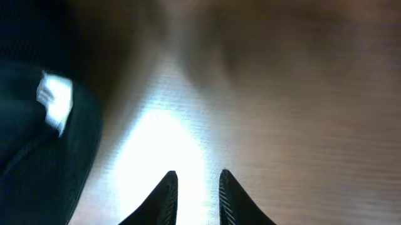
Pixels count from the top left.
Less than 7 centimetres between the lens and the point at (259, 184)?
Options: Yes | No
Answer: No
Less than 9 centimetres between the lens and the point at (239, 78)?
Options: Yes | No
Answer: No
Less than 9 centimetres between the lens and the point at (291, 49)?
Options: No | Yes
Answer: No
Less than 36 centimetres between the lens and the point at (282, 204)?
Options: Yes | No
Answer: Yes
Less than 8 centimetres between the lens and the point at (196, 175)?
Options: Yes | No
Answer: No
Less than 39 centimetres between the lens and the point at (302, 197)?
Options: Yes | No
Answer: Yes
